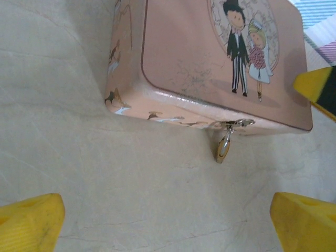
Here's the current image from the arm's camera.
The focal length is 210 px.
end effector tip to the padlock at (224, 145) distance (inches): 6.8
